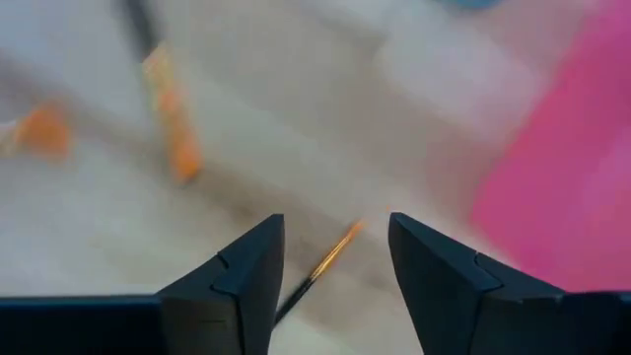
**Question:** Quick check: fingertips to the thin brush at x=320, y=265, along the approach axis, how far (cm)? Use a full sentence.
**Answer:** Projected onto the approach axis, the distance from the fingertips to the thin brush at x=320, y=265 comes to 4.7 centimeters.

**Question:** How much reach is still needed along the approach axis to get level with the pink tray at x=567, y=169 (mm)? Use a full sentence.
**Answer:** Measured along the approach axis, the fingertips are short of the pink tray at x=567, y=169 by 68 millimeters.

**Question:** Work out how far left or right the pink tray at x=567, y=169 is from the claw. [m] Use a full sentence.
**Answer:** Seen from the wrist camera, the pink tray at x=567, y=169 is offset from the fingertips by 0.129 meters to the right.

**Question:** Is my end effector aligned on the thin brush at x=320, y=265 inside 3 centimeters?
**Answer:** No

